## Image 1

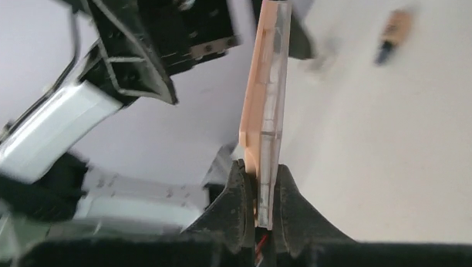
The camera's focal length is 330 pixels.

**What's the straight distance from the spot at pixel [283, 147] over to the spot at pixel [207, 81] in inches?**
11.0 inches.

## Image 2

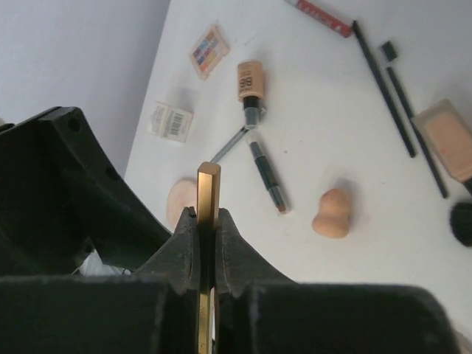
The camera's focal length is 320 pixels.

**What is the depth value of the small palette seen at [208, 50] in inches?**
21.9 inches.

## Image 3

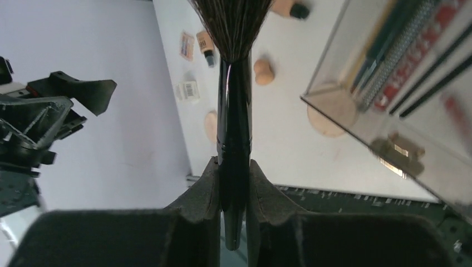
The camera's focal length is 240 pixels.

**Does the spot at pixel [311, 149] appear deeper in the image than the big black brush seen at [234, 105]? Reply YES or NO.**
YES.

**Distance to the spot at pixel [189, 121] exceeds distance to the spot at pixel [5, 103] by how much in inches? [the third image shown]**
21.4 inches.

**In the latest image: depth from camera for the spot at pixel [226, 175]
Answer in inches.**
4.0 inches.

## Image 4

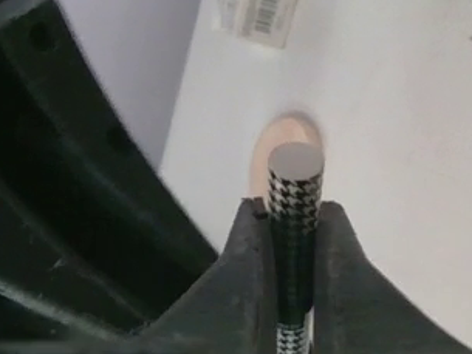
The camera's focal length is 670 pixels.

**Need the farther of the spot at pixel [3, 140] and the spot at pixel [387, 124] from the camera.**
The spot at pixel [387, 124].

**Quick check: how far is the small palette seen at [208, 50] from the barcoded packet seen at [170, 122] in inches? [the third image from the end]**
5.6 inches.

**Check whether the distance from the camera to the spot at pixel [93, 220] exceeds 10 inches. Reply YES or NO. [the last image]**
NO.

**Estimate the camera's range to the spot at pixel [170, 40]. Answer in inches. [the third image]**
32.7 inches.

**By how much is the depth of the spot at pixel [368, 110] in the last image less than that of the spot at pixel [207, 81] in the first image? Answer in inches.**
12.9 inches.

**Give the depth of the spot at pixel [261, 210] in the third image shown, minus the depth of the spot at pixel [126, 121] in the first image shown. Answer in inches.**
-29.2 inches.

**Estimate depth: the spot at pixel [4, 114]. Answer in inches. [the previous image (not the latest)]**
11.9 inches.

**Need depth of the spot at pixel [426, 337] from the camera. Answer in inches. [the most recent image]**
3.1 inches.

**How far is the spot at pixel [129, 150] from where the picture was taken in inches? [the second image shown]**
30.3 inches.

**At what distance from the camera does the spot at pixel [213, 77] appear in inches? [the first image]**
33.5 inches.

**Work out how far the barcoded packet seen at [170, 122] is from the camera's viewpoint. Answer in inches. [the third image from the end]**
21.4 inches.

